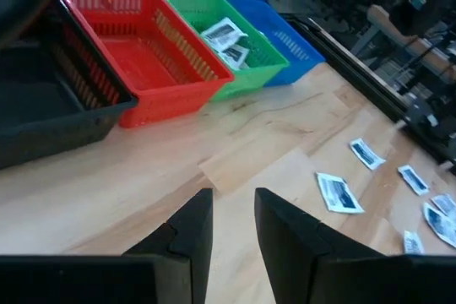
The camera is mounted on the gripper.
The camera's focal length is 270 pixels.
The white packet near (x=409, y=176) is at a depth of 42.1 cm.
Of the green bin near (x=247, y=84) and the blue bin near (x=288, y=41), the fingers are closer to the green bin.
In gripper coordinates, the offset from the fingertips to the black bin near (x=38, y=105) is 14.8 cm to the left, 1.8 cm up and 12.1 cm forward.
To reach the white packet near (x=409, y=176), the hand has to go right.
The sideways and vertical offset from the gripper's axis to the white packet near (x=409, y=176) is 29.9 cm to the right and 12.1 cm down.
